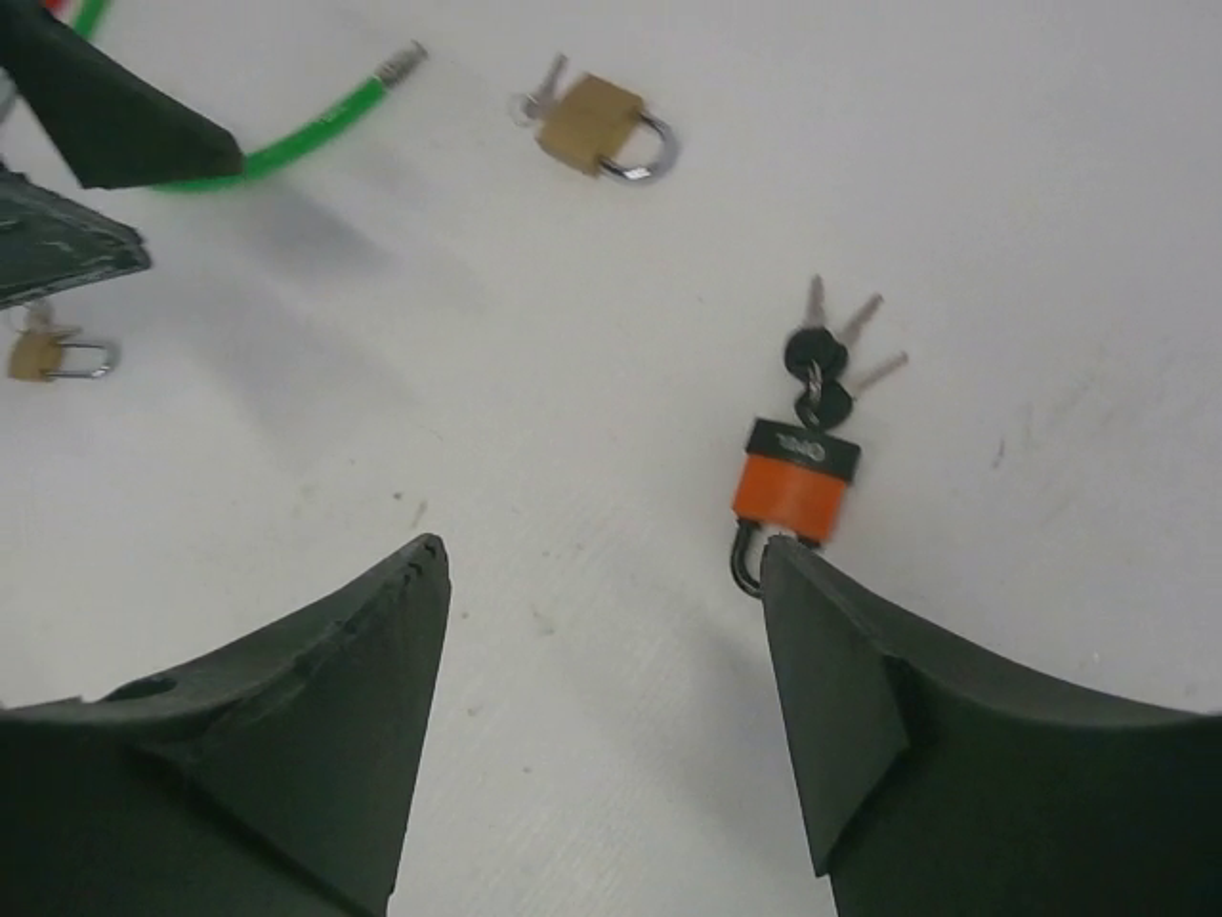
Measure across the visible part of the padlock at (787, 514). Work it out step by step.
True size: about 4.2 cm
Opposite edges: (733, 501), (835, 526)
Size in pixels = sqrt((835 - 733)^2 + (526 - 501)^2) = 105 px
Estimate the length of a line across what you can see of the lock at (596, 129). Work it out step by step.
True size: about 5.0 cm
Opposite edges: (576, 169), (619, 86)
Size in pixels = sqrt((619 - 576)^2 + (169 - 86)^2) = 93 px
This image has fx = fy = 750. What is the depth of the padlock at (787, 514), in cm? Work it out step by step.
Distance = focal length * true size / size in pixels = 750 * 4.2 / 105 = 30.0 cm
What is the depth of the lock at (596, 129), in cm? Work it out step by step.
Distance = focal length * true size / size in pixels = 750 * 5.0 / 93 = 40.3 cm
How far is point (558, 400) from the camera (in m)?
0.366
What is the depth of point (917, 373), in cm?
32.3
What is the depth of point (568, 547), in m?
0.344
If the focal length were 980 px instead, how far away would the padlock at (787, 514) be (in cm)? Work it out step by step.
Distance = focal length * true size / size in pixels = 980 * 4.2 / 105 = 39.2 cm
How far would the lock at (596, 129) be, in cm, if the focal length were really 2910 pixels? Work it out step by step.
Distance = focal length * true size / size in pixels = 2910 * 5.0 / 93 = 156.5 cm
